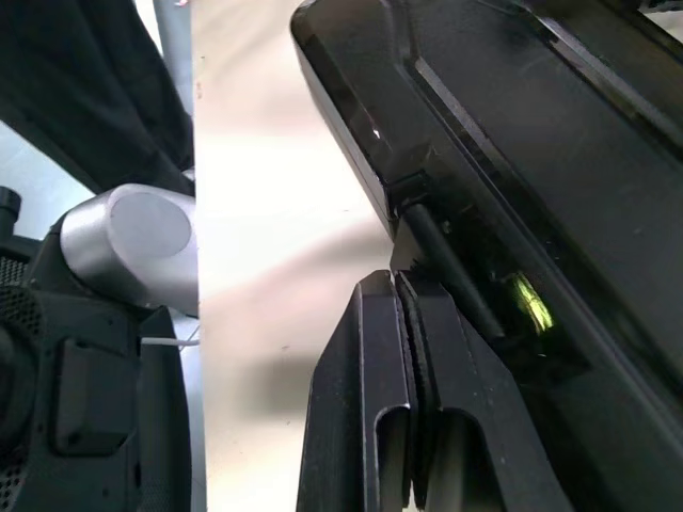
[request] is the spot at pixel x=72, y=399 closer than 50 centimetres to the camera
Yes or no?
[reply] Yes
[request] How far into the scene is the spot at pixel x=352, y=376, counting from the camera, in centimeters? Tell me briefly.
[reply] I'd say 6.3 centimetres.
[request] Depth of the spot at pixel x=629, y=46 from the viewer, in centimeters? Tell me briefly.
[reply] Somewhere near 9.1 centimetres.
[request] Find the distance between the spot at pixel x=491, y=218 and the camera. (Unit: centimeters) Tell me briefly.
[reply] That's 8.1 centimetres.
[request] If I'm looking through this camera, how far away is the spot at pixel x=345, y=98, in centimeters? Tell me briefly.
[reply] Roughly 10.3 centimetres from the viewpoint.
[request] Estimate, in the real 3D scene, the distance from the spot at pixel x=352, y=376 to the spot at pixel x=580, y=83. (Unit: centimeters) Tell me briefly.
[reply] Approximately 7.9 centimetres.
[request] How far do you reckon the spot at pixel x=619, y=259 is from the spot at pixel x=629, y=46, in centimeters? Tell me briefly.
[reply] About 5.1 centimetres, straight-line.
